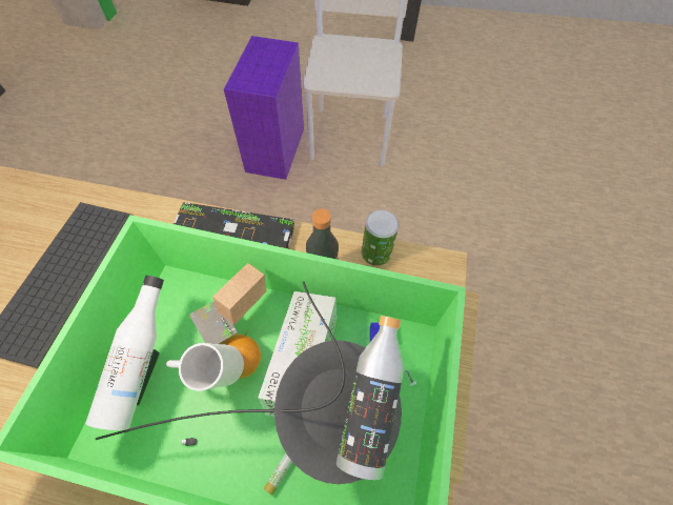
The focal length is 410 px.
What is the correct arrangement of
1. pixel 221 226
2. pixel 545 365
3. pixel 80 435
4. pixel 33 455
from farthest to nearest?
pixel 545 365 → pixel 221 226 → pixel 80 435 → pixel 33 455

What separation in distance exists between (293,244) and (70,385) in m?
0.477

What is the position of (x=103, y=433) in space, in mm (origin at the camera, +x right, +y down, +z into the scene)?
(-402, 313, 705)

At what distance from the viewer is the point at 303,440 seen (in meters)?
0.585

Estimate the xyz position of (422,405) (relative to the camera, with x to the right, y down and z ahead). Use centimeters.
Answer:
(15.5, 27.7, 73.9)

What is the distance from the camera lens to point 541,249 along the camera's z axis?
1957mm

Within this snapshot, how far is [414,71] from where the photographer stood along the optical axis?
261.0 centimetres

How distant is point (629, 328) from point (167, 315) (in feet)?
6.153

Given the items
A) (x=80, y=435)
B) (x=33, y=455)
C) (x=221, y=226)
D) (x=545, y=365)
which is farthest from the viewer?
(x=545, y=365)

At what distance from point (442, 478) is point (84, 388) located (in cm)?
59.1

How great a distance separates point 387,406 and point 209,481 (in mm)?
348

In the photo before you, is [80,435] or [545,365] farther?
[545,365]

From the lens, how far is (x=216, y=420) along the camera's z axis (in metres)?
0.720

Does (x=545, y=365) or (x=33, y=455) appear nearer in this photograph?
(x=33, y=455)

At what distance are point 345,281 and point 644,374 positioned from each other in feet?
5.303

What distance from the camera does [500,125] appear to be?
2.376m

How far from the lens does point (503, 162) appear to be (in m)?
2.233

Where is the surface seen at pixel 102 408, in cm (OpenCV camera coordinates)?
(-33.9, 22.6, 59.2)

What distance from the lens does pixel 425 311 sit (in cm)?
76.6

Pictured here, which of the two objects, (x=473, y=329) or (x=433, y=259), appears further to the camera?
(x=433, y=259)

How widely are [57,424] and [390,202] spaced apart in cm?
169.0

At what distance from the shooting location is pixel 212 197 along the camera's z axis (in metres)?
2.077

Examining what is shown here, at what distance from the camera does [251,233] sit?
0.883m
